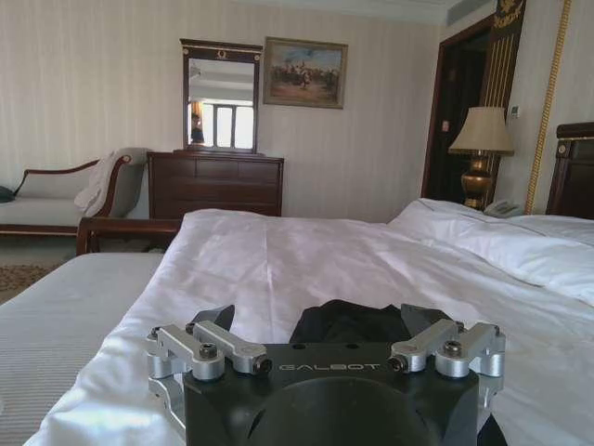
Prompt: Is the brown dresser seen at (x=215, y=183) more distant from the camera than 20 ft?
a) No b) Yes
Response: a

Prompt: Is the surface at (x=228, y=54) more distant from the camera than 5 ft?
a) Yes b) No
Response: a

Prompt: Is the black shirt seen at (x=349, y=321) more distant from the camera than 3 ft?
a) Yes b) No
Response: b

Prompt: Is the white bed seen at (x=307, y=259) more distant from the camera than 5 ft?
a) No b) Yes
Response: a

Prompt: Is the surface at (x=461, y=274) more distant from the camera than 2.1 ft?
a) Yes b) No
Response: a

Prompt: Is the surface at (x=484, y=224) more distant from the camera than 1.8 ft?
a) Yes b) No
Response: a

